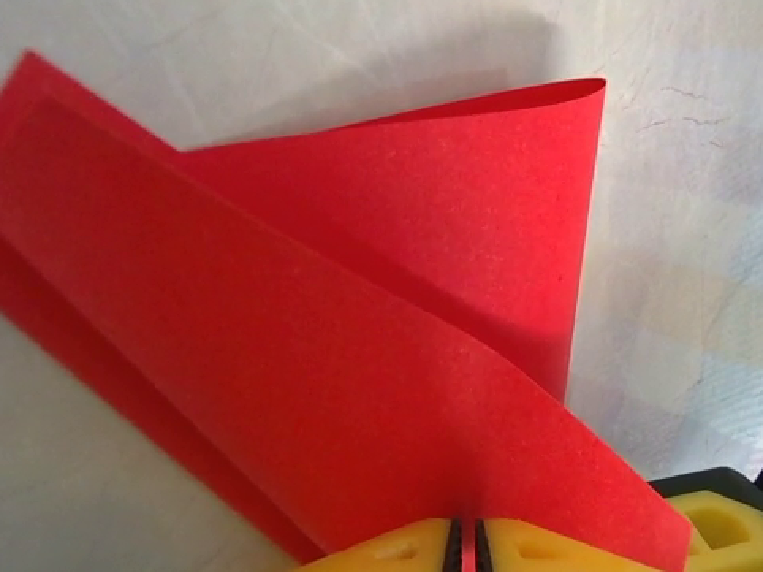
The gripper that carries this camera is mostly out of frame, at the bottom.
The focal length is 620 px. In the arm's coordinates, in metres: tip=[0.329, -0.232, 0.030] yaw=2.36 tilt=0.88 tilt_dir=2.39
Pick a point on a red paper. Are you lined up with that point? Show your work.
Red paper: pixel (330, 316)
Spot straight below the gripper: (408, 513)
Error right in the image ~ -0.015 m
Error up in the image ~ 0.042 m
Image right, in the arm's axes = (cos(yaw), sin(yaw)) = (cos(2.36), sin(2.36)) = (-0.710, 0.704)
Image up, in the arm's axes = (-sin(yaw), cos(yaw)) = (-0.704, -0.710)
Move = error right * image right + error up * image up = -0.015 * (-0.710, 0.704) + 0.042 * (-0.704, -0.710) = (-0.019, -0.040) m
New position = tip + move = (0.329, -0.232) + (-0.019, -0.040) = (0.310, -0.272) m
Length of the move = sqrt((-0.019)**2 + (-0.040)**2) = 0.044 m
Lined up (within 0.02 m)? 0.044 >= 0.02, so no
